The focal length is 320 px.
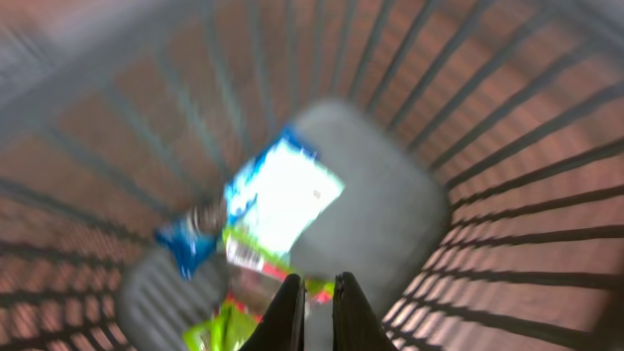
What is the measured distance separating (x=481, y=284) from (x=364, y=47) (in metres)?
0.246

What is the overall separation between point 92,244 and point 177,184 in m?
0.084

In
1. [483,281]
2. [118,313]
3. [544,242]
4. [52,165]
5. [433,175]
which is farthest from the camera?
[433,175]

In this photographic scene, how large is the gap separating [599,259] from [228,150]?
30.5 cm

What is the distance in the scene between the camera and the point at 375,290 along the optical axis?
35.7 centimetres

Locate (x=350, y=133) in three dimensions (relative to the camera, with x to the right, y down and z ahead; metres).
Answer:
(0.050, -0.055, 0.421)

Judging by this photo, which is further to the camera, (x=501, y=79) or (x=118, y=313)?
(x=118, y=313)

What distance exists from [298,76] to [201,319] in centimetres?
27.9

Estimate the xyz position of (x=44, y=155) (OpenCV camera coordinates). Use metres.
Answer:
(-0.154, -0.012, 0.184)

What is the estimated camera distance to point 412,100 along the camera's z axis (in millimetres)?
338

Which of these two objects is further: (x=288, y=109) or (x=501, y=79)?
(x=288, y=109)

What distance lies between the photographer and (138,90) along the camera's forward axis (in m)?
0.206

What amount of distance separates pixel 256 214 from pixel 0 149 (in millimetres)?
219

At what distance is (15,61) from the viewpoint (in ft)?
0.484

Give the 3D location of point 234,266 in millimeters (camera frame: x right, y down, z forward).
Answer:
(-76, 88, 313)

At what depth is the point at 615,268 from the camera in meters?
0.156

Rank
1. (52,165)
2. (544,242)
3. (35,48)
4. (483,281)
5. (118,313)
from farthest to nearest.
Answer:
(118,313)
(483,281)
(544,242)
(52,165)
(35,48)

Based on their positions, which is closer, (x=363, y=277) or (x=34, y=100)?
(x=34, y=100)

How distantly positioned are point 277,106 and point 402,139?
15.6 cm

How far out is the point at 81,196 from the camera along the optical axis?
0.740 feet

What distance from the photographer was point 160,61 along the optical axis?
0.205 metres

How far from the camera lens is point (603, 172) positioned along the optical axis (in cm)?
20.6

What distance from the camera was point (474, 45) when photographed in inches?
9.88
